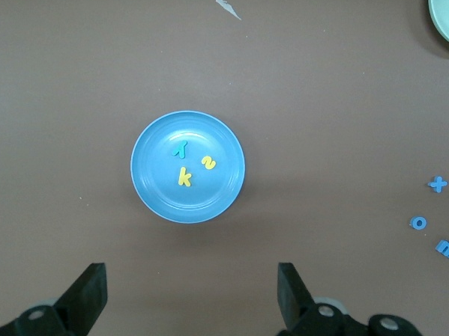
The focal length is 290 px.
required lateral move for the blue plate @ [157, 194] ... left
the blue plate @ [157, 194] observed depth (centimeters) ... 52
